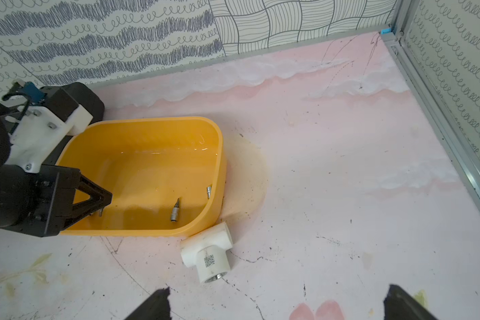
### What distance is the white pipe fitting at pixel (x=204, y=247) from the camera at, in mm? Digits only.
280

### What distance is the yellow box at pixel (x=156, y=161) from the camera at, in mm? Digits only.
385

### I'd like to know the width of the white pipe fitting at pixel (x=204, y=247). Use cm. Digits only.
6

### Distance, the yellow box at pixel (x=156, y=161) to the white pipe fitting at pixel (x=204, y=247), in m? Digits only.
0.18

